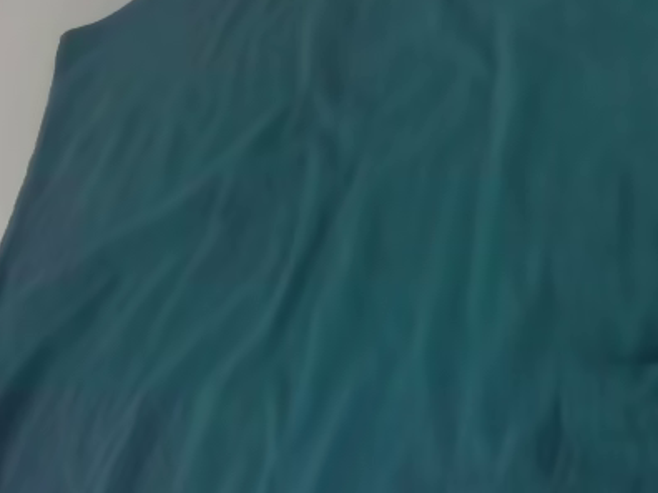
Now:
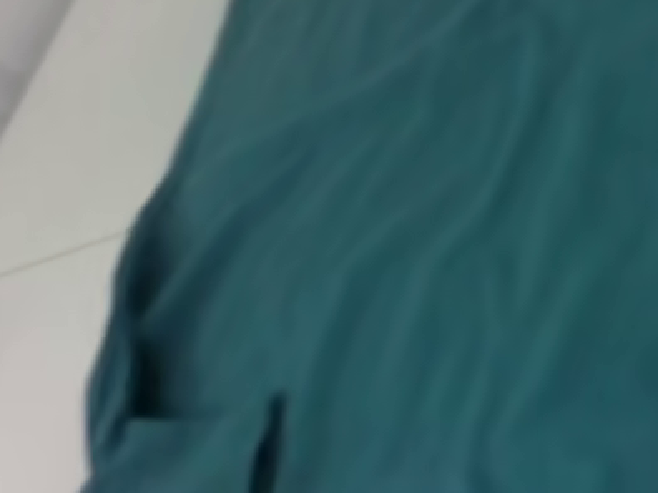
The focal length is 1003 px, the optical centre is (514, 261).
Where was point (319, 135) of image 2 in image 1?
[120, 262]
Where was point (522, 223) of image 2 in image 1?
[299, 343]
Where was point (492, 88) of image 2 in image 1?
[277, 211]
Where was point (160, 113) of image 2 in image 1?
out of view
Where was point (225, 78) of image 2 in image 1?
[35, 208]
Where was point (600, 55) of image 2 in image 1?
[370, 177]
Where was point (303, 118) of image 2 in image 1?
[105, 246]
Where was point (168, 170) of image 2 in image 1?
out of view
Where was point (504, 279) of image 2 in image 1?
[281, 400]
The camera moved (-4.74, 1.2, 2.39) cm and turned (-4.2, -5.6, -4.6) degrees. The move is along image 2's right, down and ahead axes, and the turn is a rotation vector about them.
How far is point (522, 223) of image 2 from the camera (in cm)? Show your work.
In image 1: (299, 343)
Lens distortion: small
Without the rotation = (299, 343) rotated by (4.2, 5.6, 4.6) degrees = (397, 255)
Disparity in x = 397 - 522 = -125 px
Pixels from centre = 397 - 514 = -117 px
Depth = (focal length * move right - pixels from centre * move ahead) / disparity = (1003 * (-4.74) - (-117) * 2.39) / (-125) = (-4754.22 - (-279.63)) / (-125) = -4474.59 / (-125) = 35.8 cm
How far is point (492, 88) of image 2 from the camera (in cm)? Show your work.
In image 1: (277, 211)
Lens distortion: small
Without the rotation = (277, 211) rotated by (4.2, 5.6, 4.6) degrees = (385, 124)
Disparity in x = 385 - 492 = -107 px
Pixels from centre = 385 - 514 = -129 px
Depth = (focal length * move right - pixels from centre * move ahead) / disparity = (1003 * (-4.74) - (-129) * 2.39) / (-107) = (-4754.22 - (-308.31)) / (-107) = -4445.91 / (-107) = 41.6 cm
